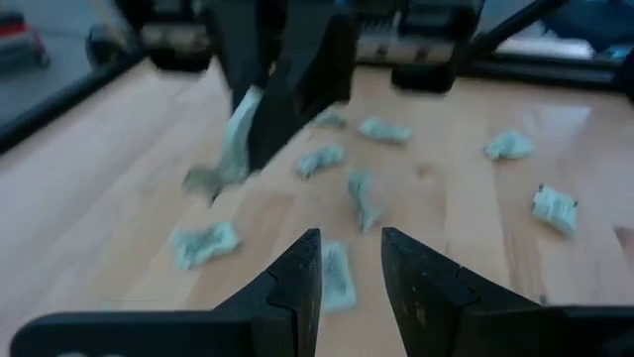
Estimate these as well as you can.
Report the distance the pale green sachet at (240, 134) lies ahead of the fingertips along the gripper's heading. 3.1 cm ahead.
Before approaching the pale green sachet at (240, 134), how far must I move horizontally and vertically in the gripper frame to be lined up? Shift 4.2 cm left and 2.9 cm up.
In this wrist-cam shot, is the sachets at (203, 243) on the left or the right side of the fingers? Left!
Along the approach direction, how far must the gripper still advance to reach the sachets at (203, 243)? Something like 14.3 cm.
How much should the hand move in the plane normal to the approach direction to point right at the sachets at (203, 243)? Go 11.0 cm left and 8.8 cm down.
